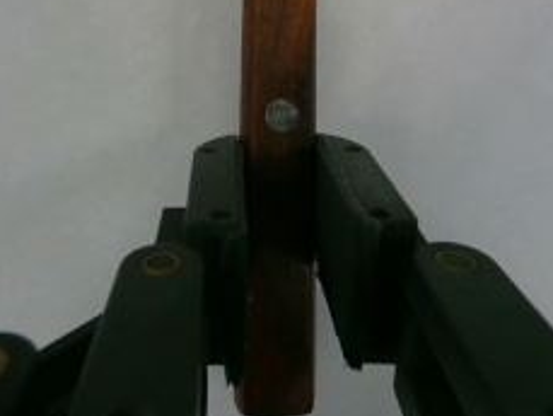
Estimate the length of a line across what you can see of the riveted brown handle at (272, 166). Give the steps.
Physical span ≈ 1.1 cm
Opposite edges: (247, 166), (312, 167)
Span in the image = √((312 − 247)² + (167 − 166)²) = 65 px
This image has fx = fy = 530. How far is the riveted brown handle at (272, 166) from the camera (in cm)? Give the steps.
Distance from the camera = focal length × physical span / span in the image = 530 × 1.1 / 65 = 9.0 cm
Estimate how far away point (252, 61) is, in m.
0.086
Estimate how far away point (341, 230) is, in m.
0.077
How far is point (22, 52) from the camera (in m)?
0.121
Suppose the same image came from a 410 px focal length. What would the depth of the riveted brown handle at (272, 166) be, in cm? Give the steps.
Distance from the camera = focal length × physical span / span in the image = 410 × 1.1 / 65 = 6.9 cm
